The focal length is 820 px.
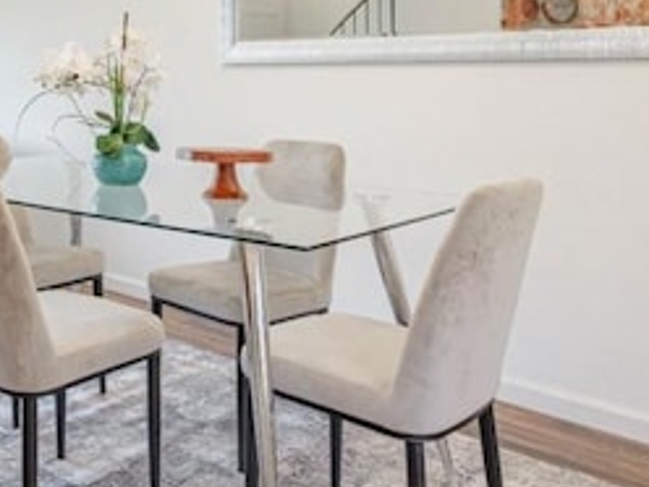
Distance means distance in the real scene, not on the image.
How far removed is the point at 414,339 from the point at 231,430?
111cm

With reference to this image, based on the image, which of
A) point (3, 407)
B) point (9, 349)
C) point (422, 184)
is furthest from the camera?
point (422, 184)

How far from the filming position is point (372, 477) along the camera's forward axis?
2356mm

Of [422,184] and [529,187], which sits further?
[422,184]

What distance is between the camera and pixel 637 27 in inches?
102

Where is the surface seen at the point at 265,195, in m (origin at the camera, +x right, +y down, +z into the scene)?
(-0.18, -0.15, 2.46)

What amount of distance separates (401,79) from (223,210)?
126 centimetres

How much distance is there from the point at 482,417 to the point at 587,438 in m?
1.04

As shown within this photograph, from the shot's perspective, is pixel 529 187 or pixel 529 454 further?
pixel 529 454

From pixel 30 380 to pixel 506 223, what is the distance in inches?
39.3

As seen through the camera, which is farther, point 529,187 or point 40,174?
point 40,174

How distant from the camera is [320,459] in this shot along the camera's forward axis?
2.44 metres

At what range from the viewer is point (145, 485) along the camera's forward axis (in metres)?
2.17

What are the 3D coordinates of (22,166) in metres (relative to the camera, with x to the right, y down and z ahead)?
(-1.07, -0.27, 2.75)

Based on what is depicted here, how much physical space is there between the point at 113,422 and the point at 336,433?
76 cm

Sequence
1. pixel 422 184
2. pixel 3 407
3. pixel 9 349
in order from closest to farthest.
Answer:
pixel 9 349 < pixel 3 407 < pixel 422 184

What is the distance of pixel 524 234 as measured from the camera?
175 cm

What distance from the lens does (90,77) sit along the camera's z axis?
2209 mm

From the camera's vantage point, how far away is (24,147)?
422 cm

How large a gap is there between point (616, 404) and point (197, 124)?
1.86 metres

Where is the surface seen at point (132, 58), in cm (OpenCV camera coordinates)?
(-55, -53, 225)

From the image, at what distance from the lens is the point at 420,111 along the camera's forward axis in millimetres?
3010

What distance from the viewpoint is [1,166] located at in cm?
267
